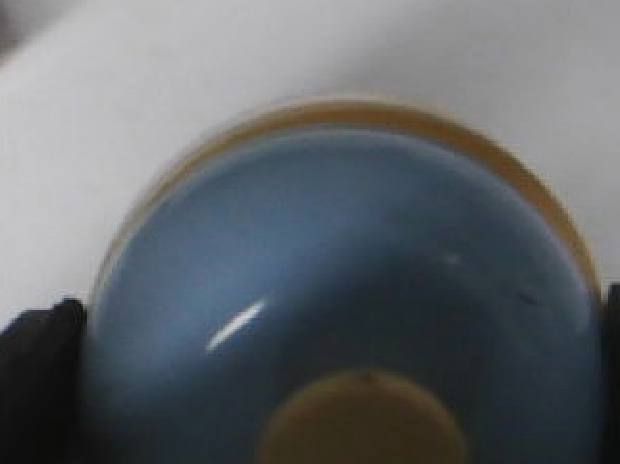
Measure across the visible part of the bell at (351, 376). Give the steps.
True size ≈ 5.4 cm
Endpoints: (80, 376), (602, 376)
Size in pixels = 602 − 80 = 522 px
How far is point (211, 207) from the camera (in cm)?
10.1
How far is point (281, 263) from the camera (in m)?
0.10
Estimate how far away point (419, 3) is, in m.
0.24
